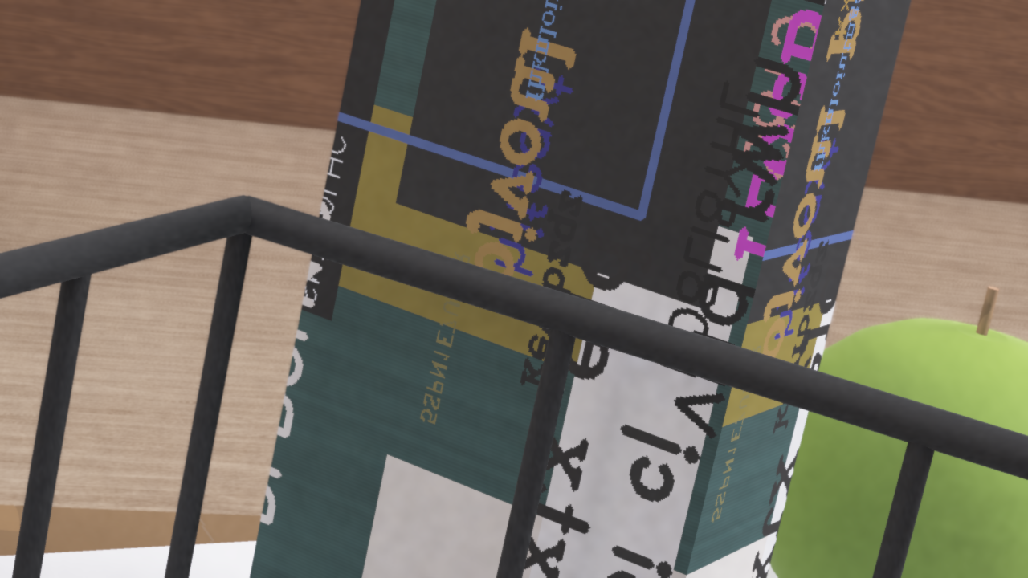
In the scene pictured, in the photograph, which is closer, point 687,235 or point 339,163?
point 687,235

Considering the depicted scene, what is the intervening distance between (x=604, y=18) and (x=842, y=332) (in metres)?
3.197

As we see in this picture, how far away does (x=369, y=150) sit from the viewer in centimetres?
42.2

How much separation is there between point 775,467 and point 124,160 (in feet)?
10.864

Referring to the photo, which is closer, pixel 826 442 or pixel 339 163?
pixel 339 163

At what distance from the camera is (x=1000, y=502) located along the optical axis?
1.576ft

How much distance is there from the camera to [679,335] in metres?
0.372

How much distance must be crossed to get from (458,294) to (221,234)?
4.0 centimetres

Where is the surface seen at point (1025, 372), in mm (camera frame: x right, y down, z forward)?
(106, 17, 496)

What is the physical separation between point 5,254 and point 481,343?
0.104m

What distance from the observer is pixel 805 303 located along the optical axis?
409 millimetres

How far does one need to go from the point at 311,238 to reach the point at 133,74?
3.689m

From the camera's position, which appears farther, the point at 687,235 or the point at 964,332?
the point at 964,332

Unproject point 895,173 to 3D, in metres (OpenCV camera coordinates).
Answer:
(0.761, -0.230, 4.790)

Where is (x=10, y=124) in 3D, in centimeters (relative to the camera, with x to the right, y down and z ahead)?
(-78.5, -25.8, 374.2)

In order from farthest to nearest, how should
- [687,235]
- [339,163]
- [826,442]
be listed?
[826,442]
[339,163]
[687,235]

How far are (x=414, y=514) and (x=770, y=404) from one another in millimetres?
67

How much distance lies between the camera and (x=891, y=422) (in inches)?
14.16

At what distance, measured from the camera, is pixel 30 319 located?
109.81 inches

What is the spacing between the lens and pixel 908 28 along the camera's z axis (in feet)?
15.394

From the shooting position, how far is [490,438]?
41.6cm

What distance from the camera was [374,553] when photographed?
1.414ft

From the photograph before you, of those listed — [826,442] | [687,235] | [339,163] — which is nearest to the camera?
[687,235]
